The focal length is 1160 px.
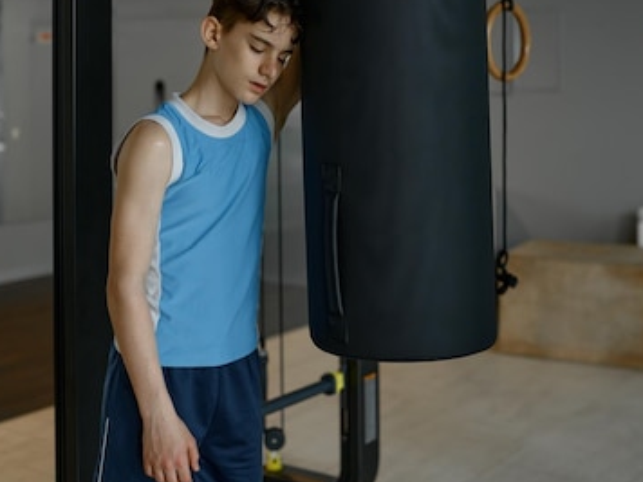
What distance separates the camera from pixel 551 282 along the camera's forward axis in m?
6.03

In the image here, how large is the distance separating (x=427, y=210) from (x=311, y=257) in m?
0.23

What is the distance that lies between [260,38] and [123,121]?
25.7ft

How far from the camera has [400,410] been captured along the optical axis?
16.7ft

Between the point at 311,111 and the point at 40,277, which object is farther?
the point at 40,277

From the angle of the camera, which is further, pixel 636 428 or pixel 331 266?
pixel 636 428

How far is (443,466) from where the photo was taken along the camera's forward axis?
4314 millimetres

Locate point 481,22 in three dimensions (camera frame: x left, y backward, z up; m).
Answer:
(-0.25, -1.81, 0.34)

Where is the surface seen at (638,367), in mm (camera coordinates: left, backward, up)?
(-1591, -5853, -634)

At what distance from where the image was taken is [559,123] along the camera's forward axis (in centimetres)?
712

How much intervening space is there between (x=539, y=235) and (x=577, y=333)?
56.0 inches

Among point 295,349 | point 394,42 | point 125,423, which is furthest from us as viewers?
point 295,349

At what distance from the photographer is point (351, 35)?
175 centimetres

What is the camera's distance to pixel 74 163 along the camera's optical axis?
2433mm

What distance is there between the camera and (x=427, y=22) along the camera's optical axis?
172 cm

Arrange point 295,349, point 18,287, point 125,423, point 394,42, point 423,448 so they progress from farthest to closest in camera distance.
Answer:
point 18,287 > point 295,349 > point 423,448 > point 125,423 > point 394,42

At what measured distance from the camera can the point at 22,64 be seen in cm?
904

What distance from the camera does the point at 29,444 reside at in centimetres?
462

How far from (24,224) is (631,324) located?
4948 mm

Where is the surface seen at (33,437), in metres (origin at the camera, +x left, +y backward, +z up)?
(1.17, -4.72, -0.80)

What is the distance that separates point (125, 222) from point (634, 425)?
352 centimetres

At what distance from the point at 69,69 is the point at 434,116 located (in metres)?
0.98

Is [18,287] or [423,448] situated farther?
[18,287]
